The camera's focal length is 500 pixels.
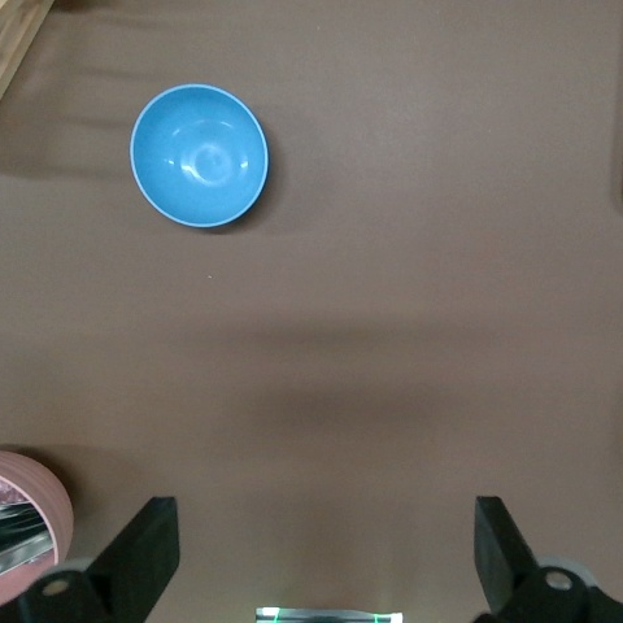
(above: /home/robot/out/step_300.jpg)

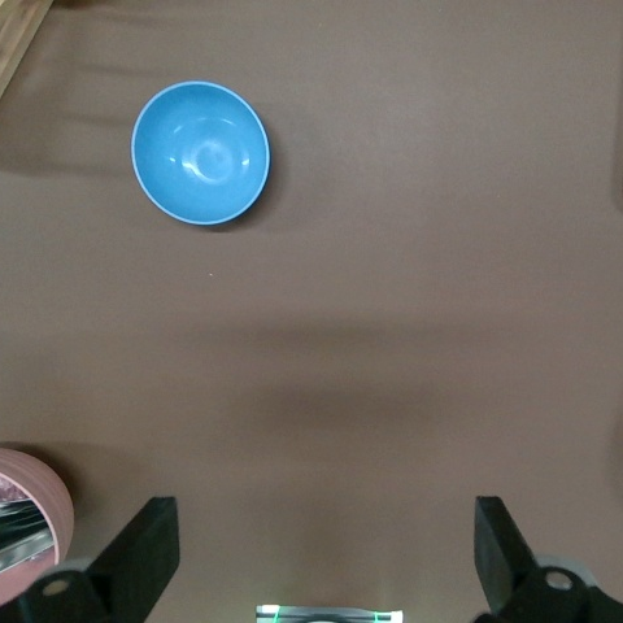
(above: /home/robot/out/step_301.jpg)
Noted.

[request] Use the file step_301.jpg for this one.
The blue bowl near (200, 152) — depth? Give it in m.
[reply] 0.531m
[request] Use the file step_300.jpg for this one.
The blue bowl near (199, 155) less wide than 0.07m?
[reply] no
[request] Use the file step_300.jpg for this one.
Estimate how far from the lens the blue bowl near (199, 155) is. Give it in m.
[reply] 0.533m
